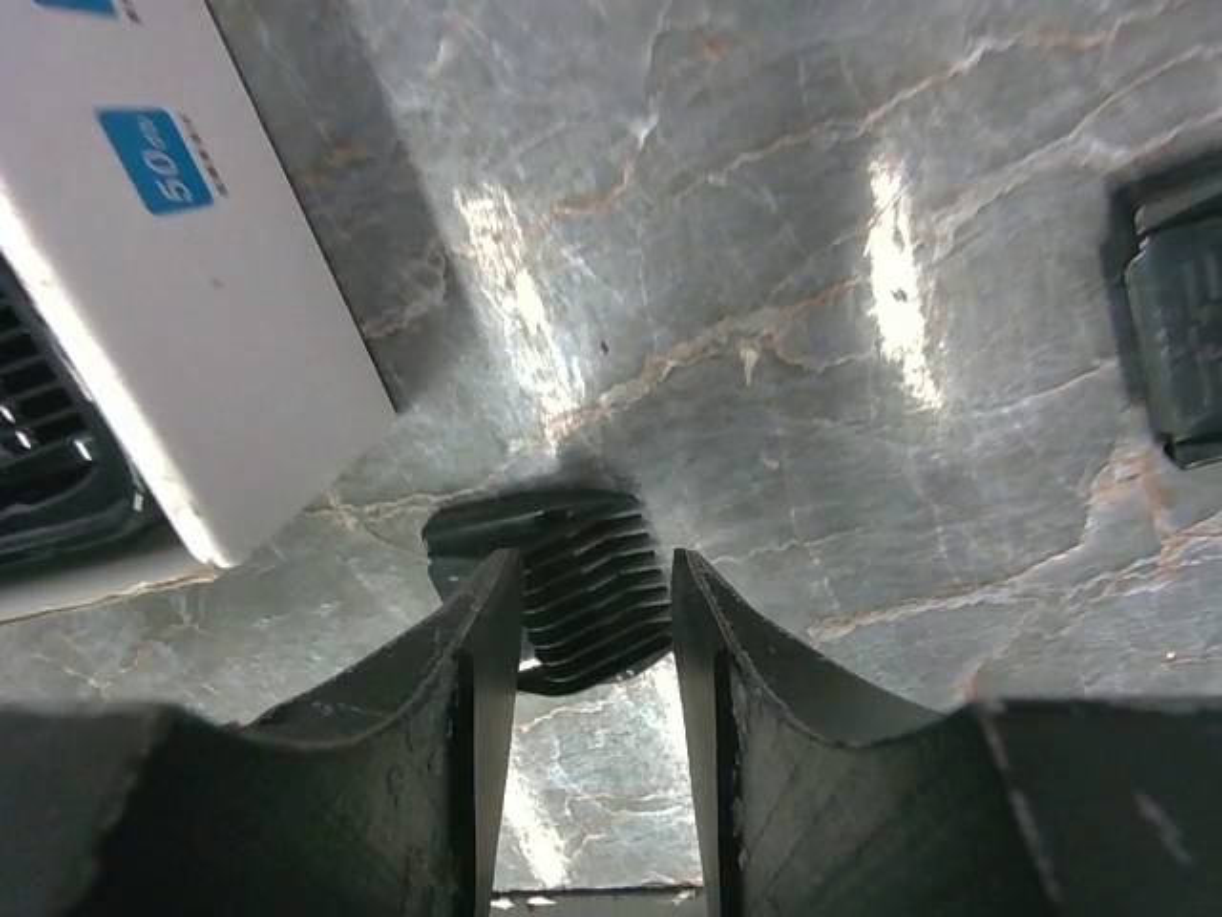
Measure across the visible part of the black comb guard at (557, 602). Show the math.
Actual span ≈ 4.9 cm
Edge pixels: (519, 491), (587, 688)
Span in pixels = √((587 - 519)² + (688 - 491)²) = 208 px
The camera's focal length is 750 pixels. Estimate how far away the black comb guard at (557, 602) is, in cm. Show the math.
Depth = focal length × actual span / span in pixels = 750 × 4.9 / 208 = 17.7 cm
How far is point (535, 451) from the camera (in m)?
0.163
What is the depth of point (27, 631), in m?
0.226
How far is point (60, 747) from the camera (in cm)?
3.3
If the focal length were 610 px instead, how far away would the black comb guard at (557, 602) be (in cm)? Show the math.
Depth = focal length × actual span / span in pixels = 610 × 4.9 / 208 = 14.4 cm
